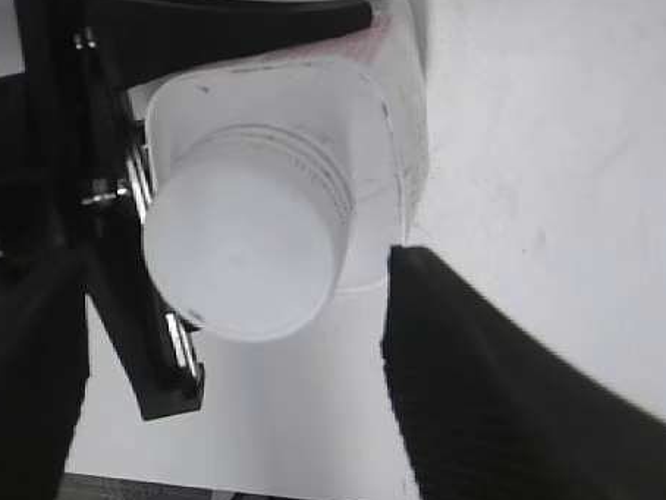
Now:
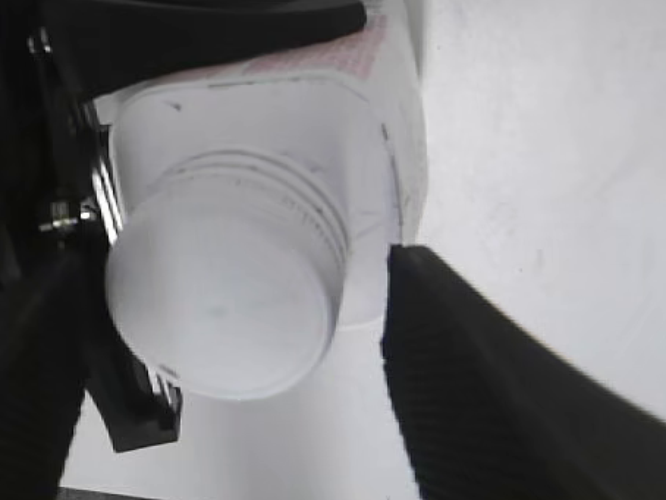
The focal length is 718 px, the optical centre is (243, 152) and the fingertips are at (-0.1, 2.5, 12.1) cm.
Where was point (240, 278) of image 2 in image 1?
[257, 228]
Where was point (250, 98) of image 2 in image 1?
[268, 81]
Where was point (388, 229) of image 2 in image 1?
[388, 196]
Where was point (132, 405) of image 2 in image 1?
[159, 378]
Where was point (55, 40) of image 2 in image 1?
[98, 37]
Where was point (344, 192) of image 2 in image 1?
[349, 160]
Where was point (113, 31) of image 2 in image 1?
[149, 27]
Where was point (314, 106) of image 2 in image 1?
[324, 85]
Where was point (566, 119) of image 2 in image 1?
[561, 105]
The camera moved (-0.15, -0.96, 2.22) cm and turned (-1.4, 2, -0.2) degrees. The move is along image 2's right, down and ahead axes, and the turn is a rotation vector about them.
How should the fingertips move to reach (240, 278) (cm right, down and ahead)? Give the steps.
Match in image 1: (257, 228)
Lens distortion: small
With the camera's turn undone = (257, 228) rotated by (1.4, -2, 0.2) degrees = (232, 210)
Disparity in y = 210 - 278 = -68 px
Pixels from centre = 210 - 152 = 58 px
Depth = (focal length × move down - pixels from centre × move ahead) / disparity = (718 × (-0.96) - 58 × 2.22) / (-68) = (-689.28 - 128.76) / (-68) = -818.04 / (-68) = 12.0 cm
Right of the camera = (x - centre x) × depth / focal length = (240 - 243) × 12.0 / 718 = -0.1 cm
Down from the camera = (y - centre y) × depth / focal length = (278 - 152) × 12.0 / 718 = 2.1 cm
From the fingertips = (right, down, depth) - fingertips = (-0.1, 2.1, 12.0) - (-0.1, 2.5, 12.1) = (0.0, -0.4, -0.1) cm
Between the fingers? yes
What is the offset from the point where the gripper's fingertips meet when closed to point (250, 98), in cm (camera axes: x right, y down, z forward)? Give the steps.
Match in image 1: (268, 81)
Lens distortion: small
With the camera's turn undone = (268, 81) rotated by (1.4, -2, 0.2) degrees = (243, 63)
Disparity in y = 63 - 98 = -35 px
Pixels from centre = 63 - 152 = -89 px
Depth = (focal length × move down - pixels from centre × move ahead) / disparity = (718 × (-0.96) - (-89) × 2.22) / (-35) = (-689.28 - (-197.58)) / (-35) = -491.7 / (-35) = 14.0 cm
Right of the camera = (x - centre x) × depth / focal length = (250 - 243) × 14.0 / 718 = 0.1 cm
Down from the camera = (y - centre y) × depth / focal length = (98 - 152) × 14.0 / 718 = -1.1 cm
From the fingertips = (right, down, depth) - fingertips = (0.1, -1.1, 14.0) - (-0.1, 2.5, 12.1) = (0.2, -3.6, 1.9) cm
Between the fingers? no
